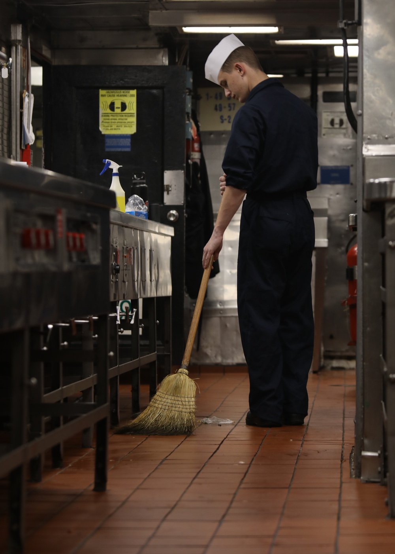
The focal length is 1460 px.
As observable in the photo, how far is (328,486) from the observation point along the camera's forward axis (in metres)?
4.57

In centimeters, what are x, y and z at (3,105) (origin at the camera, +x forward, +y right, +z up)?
(858, -114, 101)

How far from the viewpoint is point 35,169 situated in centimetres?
327

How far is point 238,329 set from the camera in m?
11.5

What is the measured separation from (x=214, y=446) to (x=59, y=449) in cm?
92

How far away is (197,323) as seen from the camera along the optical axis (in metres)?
6.96

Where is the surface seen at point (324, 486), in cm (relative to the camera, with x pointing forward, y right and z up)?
(457, 40, -66)

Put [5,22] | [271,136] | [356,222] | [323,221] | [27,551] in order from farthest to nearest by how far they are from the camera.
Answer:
[323,221]
[5,22]
[271,136]
[356,222]
[27,551]

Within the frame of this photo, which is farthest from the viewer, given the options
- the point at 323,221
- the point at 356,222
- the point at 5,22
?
the point at 323,221

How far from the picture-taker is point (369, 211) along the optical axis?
14.9 ft

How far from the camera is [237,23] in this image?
9.17 m

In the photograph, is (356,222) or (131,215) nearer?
(356,222)

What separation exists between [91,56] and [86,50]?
5 centimetres

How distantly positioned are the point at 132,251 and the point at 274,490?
8.22ft

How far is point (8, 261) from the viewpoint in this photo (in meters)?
2.99

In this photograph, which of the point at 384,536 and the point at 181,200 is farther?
the point at 181,200

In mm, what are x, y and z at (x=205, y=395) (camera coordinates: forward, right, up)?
(8812, 47, -716)

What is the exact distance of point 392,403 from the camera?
3.97 metres

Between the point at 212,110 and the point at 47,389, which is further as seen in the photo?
the point at 212,110

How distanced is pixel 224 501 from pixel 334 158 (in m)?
7.94

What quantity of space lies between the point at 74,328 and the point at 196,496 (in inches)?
24.6

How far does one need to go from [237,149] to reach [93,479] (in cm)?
217

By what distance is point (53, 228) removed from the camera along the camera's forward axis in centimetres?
343
